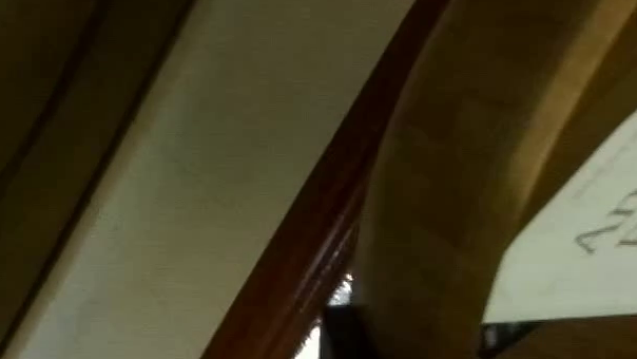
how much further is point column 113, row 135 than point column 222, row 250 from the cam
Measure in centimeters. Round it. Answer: Around 13 centimetres
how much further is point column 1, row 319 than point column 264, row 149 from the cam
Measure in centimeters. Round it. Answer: Around 11 centimetres
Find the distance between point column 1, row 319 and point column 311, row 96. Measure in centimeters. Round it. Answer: Around 35 centimetres
